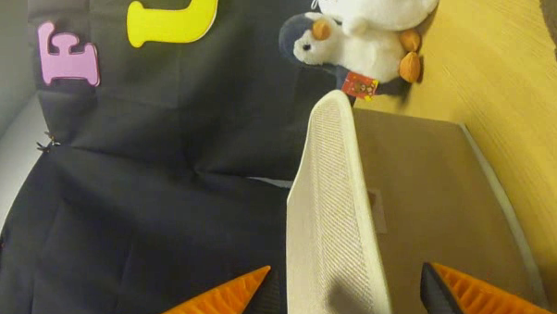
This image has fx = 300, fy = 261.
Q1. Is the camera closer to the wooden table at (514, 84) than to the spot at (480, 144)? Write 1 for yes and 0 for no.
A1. 1

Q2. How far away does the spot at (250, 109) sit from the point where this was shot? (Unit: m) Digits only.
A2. 0.971

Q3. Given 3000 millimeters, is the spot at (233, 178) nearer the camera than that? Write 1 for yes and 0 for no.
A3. 1

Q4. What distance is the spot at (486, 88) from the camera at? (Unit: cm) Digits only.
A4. 26.8

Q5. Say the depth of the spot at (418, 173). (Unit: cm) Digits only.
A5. 23.0

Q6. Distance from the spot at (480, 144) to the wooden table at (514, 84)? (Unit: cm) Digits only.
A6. 8.7

